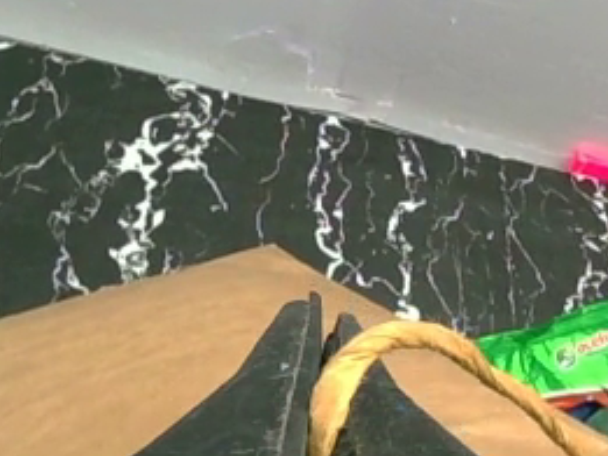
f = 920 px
Distance (the spot at [99, 233], the spot at [595, 261]) (cm) ... 35.5
depth to the spot at [583, 196] (cm) ... 71.0
the spot at [1, 254] camera depth (cm) ... 55.1
the spot at [292, 10] z distance from camera (cm) ... 66.8
distance camera to the spot at [99, 233] (cm) ... 57.9
lens-to-spot at [392, 70] distance (cm) ... 69.8
